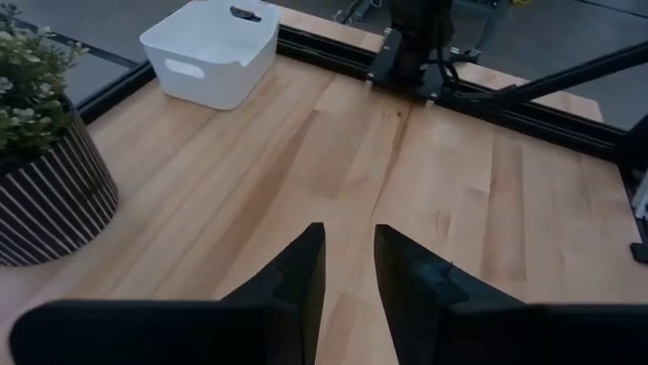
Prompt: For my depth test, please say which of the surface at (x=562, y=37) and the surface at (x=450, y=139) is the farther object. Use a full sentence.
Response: Comparing how far the surface at (x=562, y=37) and the surface at (x=450, y=139) are from the camera, the farther is the surface at (x=562, y=37).

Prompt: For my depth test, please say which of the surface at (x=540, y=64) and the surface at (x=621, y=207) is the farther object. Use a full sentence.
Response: Comparing how far the surface at (x=540, y=64) and the surface at (x=621, y=207) are from the camera, the farther is the surface at (x=540, y=64).

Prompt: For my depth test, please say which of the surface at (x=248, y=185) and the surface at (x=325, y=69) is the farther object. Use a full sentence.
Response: Comparing how far the surface at (x=248, y=185) and the surface at (x=325, y=69) are from the camera, the farther is the surface at (x=325, y=69).

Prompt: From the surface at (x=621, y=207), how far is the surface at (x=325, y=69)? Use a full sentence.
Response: The distance of the surface at (x=621, y=207) from the surface at (x=325, y=69) is about 19.5 inches.

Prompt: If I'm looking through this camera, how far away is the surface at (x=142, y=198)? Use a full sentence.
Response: From the look of it, the surface at (x=142, y=198) is 14.5 inches from the camera.

